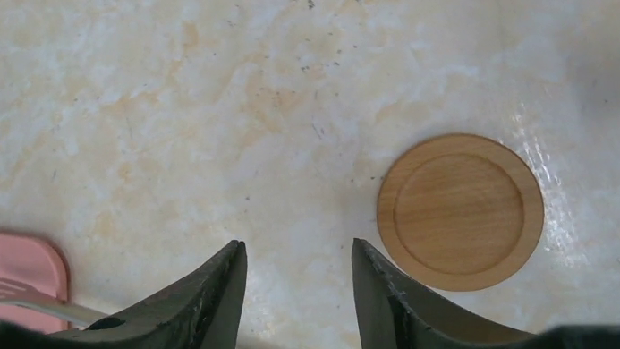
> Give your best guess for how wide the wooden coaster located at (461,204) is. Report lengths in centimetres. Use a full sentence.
The wooden coaster located at (461,204) has a width of 8.9 cm.
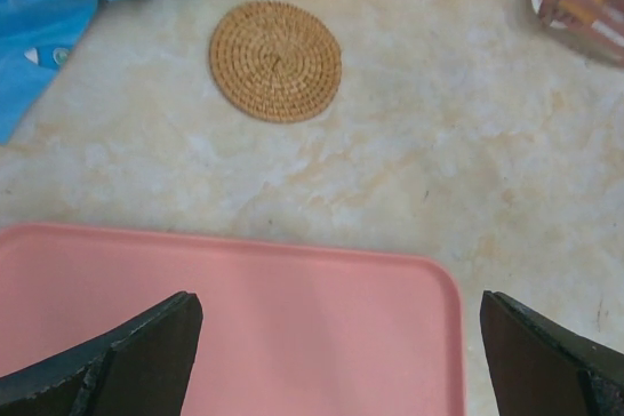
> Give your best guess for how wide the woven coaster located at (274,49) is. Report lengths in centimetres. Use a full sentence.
The woven coaster located at (274,49) has a width of 9.6 cm.
